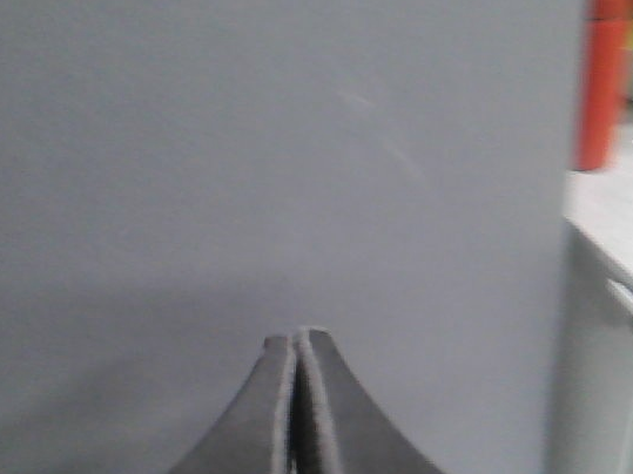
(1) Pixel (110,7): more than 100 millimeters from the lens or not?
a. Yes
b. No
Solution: a
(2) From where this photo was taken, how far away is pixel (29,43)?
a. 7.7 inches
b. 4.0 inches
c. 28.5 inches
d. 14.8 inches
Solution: a
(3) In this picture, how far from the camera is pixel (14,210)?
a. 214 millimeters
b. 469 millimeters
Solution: a
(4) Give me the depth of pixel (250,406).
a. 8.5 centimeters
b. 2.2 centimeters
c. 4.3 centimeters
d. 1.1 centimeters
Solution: a
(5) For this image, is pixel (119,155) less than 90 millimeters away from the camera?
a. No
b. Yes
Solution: a
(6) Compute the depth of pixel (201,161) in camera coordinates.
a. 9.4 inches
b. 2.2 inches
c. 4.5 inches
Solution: a
